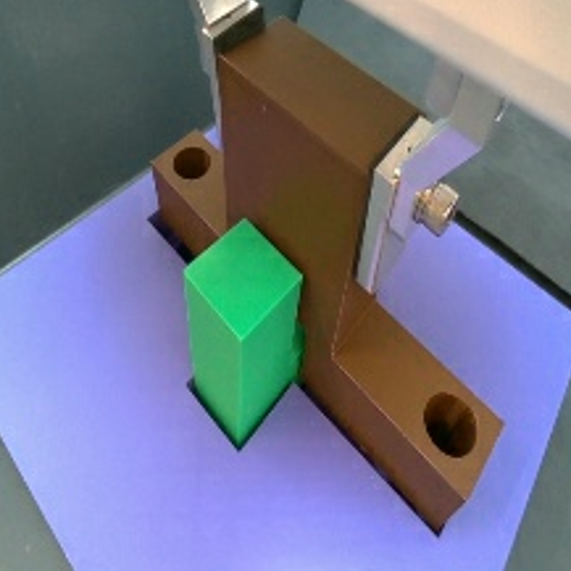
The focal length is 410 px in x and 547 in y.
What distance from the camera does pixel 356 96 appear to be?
0.12m

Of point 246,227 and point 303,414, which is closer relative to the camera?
point 246,227

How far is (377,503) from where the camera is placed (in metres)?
0.17

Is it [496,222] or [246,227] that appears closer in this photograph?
[246,227]

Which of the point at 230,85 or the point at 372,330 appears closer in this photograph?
the point at 230,85

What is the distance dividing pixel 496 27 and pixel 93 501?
167mm

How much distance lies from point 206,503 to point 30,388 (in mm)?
85

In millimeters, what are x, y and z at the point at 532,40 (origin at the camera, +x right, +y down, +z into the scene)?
(39, -29, 64)

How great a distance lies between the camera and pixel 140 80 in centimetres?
30.3

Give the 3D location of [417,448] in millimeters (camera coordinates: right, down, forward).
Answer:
(46, 43, 144)

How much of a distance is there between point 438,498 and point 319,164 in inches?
3.92

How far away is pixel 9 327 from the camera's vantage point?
0.606 ft

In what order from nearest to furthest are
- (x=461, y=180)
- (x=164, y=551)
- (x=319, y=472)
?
1. (x=164, y=551)
2. (x=319, y=472)
3. (x=461, y=180)

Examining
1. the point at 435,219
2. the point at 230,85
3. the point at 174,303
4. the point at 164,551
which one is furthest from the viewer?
the point at 174,303

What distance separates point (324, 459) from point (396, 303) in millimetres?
77

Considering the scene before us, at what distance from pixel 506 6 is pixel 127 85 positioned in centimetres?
28.7

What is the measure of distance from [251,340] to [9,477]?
0.515ft

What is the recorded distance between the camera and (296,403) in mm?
182

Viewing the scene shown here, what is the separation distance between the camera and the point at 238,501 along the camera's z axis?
0.16 m

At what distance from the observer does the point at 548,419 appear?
0.19m

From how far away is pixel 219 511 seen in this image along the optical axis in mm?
157

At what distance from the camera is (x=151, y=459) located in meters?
0.16

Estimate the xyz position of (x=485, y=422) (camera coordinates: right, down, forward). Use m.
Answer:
(0.073, 0.038, 0.151)
